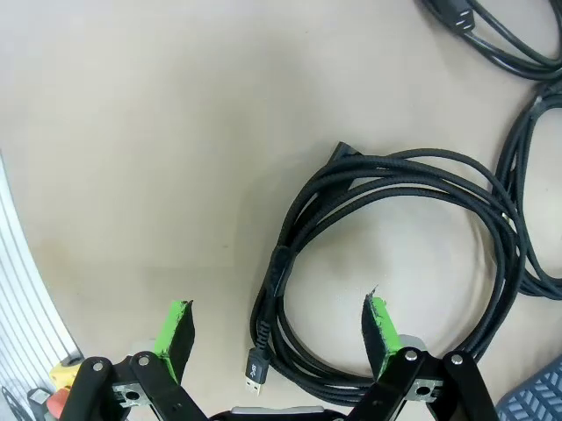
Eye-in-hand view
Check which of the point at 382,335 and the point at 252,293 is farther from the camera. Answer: point at 252,293
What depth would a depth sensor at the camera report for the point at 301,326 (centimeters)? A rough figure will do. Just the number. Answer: 19
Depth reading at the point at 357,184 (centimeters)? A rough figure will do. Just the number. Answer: 17
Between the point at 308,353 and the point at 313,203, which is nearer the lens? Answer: point at 313,203
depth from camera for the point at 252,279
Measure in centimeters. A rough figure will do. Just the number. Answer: 19
